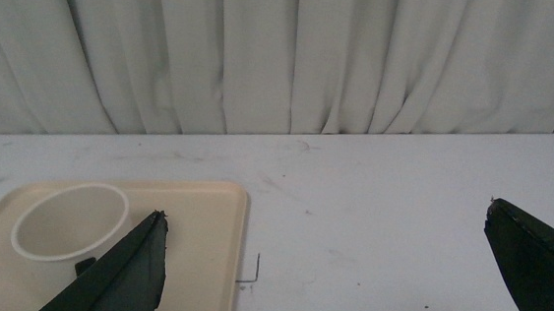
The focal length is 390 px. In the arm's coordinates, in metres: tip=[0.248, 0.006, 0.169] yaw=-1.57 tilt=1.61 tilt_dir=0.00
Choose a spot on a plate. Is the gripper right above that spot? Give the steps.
Plate: pixel (200, 270)
Where the gripper would land: below the picture
Offset right in the picture ~ -0.094 m
Offset up in the picture ~ 0.209 m
Picture right, in the arm's axes = (cos(yaw), sin(yaw)) = (cos(-1.57), sin(-1.57)) = (0.001, -1.000)
Picture up, in the arm's axes = (-sin(yaw), cos(yaw)) = (1.000, 0.001)
Move = offset right * picture right + offset up * picture up = -0.094 * (0.001, -1.000) + 0.209 * (1.000, 0.001) = (0.209, 0.094) m
Goal = tip + move = (0.248, 0.006) + (0.209, 0.094) = (0.457, 0.100) m
Length of the move = sqrt(0.209**2 + 0.094**2) = 0.229 m
Lined up (within 0.02 m)? 0.229 >= 0.02, so no
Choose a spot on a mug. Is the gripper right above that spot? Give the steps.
Mug: pixel (69, 220)
Where the gripper would land: below the picture
Offset right in the picture ~ -0.223 m
Offset up in the picture ~ 0.224 m
Picture right, in the arm's axes = (cos(yaw), sin(yaw)) = (cos(-1.57), sin(-1.57)) = (0.001, -1.000)
Picture up, in the arm's axes = (-sin(yaw), cos(yaw)) = (1.000, 0.001)
Move = offset right * picture right + offset up * picture up = -0.223 * (0.001, -1.000) + 0.224 * (1.000, 0.001) = (0.224, 0.223) m
Goal = tip + move = (0.248, 0.006) + (0.224, 0.223) = (0.472, 0.229) m
Length of the move = sqrt(0.224**2 + 0.223**2) = 0.316 m
Lined up (within 0.02 m)? 0.316 >= 0.02, so no
